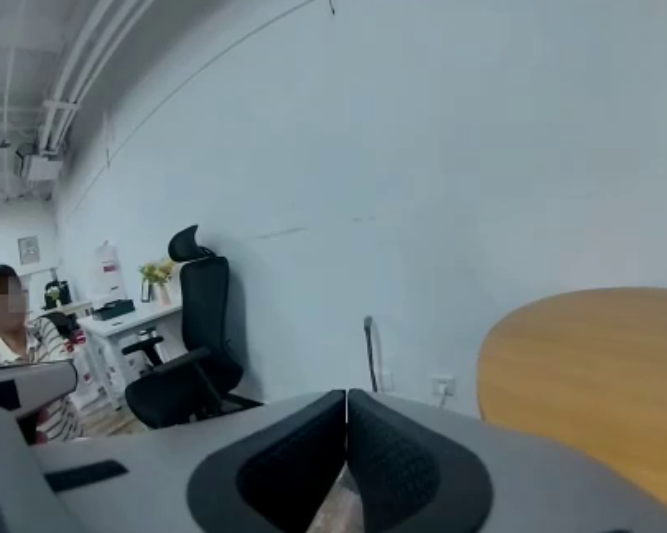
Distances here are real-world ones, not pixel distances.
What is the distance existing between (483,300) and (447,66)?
2.747ft

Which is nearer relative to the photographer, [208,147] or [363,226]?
[363,226]

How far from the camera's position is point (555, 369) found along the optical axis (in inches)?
13.73

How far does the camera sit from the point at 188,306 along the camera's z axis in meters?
1.255

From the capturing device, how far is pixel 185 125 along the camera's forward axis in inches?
49.56

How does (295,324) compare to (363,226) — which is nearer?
(363,226)

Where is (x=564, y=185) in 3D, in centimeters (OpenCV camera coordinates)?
(73.6, -27.3, 59.6)

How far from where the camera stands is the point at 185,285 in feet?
4.258

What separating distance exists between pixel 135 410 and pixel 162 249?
103.7 centimetres

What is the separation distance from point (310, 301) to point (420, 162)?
70.6 cm

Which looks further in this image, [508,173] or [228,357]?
[228,357]

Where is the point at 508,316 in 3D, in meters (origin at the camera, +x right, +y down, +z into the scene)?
(0.494, 0.141, 0.601)

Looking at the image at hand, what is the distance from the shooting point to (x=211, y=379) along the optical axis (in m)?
1.091

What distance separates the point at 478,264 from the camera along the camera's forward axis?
75.9 centimetres

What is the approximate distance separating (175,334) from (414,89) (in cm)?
198.0

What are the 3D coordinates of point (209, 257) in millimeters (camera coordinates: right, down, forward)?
(-643, -50, 1231)

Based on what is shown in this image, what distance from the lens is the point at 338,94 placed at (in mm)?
867

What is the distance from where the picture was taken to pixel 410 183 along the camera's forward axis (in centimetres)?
81.6

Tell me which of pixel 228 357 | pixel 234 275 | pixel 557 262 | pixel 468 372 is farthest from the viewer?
pixel 234 275

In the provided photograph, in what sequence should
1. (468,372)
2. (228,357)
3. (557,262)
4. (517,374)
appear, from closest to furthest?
(517,374), (557,262), (468,372), (228,357)

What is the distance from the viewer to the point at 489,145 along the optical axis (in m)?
0.683

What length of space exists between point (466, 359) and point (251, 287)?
101.6 cm

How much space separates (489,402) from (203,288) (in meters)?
1.268
